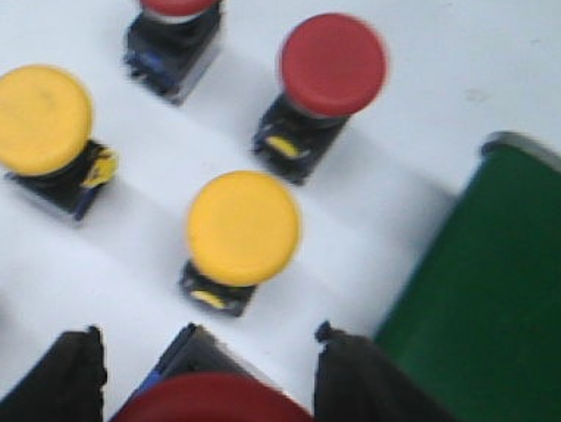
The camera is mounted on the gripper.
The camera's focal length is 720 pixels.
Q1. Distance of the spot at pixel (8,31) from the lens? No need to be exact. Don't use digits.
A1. Three hundred nineteen millimetres.

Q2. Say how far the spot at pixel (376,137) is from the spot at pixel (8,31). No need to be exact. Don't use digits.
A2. One hundred seventy-three millimetres.

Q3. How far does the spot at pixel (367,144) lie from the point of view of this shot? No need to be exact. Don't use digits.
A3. Three hundred twenty-eight millimetres.

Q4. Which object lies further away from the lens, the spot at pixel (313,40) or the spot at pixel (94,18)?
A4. The spot at pixel (94,18).

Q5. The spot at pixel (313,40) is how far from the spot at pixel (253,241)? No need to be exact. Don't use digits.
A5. Seventy-six millimetres.

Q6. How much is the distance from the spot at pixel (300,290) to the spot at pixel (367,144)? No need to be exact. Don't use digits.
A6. Seventy-three millimetres.

